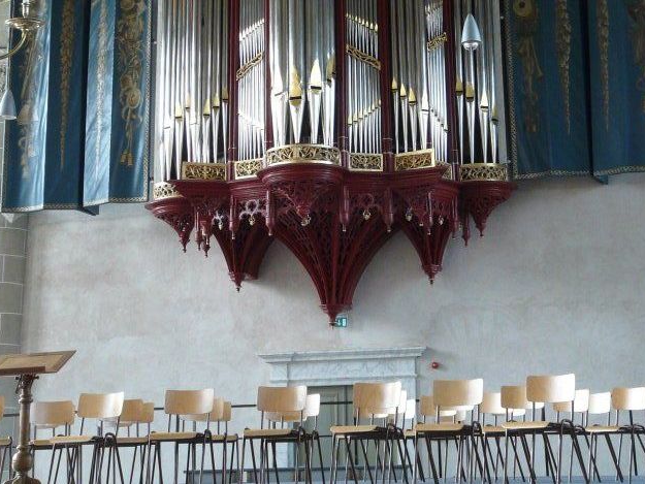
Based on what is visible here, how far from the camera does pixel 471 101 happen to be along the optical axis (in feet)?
41.3

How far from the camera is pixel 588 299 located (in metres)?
12.8

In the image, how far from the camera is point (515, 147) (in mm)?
12865

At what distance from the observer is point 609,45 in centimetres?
1268

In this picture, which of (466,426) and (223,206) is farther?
(223,206)

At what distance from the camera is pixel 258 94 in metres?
12.6

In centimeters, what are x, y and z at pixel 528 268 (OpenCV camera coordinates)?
(274, 36, 1300)

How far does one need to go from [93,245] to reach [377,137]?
15.4 feet

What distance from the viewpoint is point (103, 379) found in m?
13.9

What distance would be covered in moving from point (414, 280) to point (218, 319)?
2.80 m

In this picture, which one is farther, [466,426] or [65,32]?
[65,32]

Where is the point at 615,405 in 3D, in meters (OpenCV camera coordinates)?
(2.83, 1.58, 9.45)

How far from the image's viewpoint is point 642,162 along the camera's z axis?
40.2ft

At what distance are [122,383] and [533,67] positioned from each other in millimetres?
7114

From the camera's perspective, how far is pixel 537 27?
13.1 metres

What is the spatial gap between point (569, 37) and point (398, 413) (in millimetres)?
5885

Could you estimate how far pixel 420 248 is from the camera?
13.0m

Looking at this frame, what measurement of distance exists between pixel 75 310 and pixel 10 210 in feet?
5.54

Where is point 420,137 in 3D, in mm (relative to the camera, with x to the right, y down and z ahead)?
(1237, -1316, 12383)

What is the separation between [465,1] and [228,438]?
6.72 m
